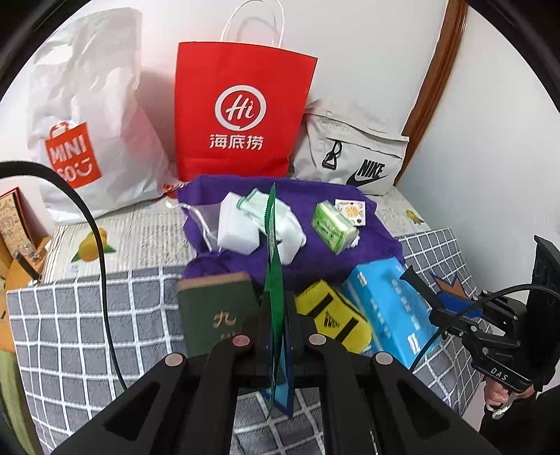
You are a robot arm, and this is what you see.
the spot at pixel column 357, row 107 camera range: 41 cm
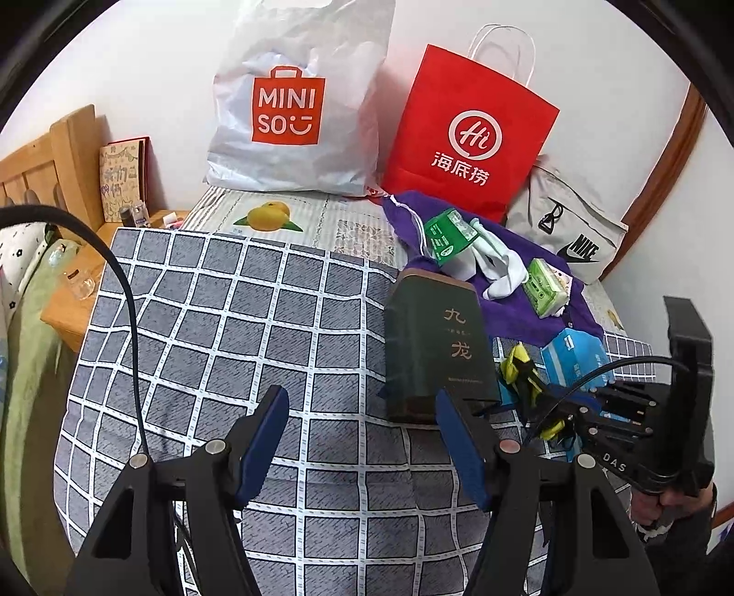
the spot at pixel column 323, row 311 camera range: 26 cm
